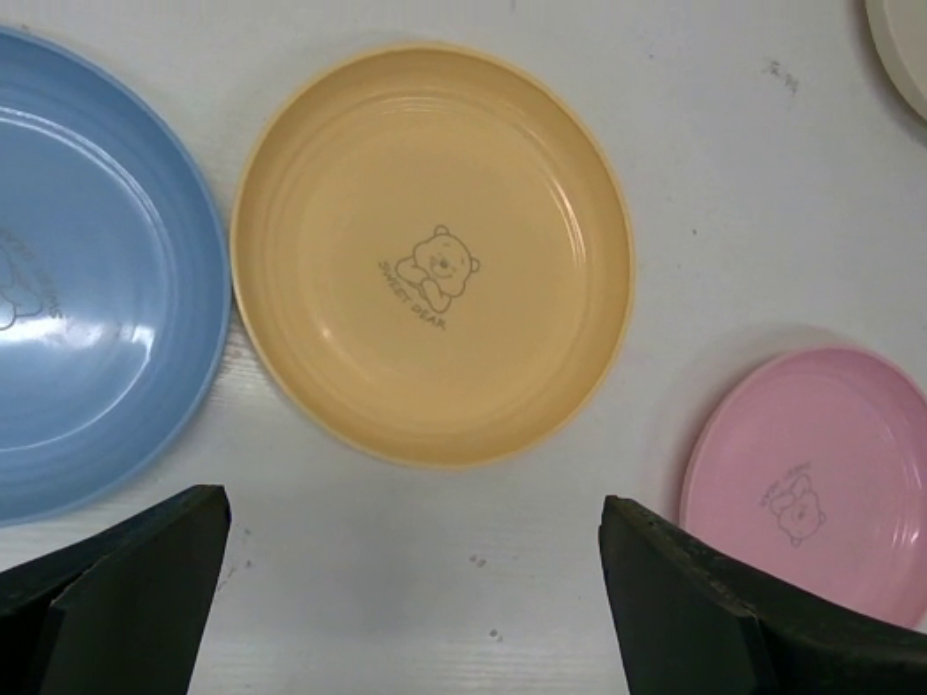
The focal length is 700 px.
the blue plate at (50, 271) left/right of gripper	Left.
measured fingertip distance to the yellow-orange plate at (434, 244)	0.223 metres.
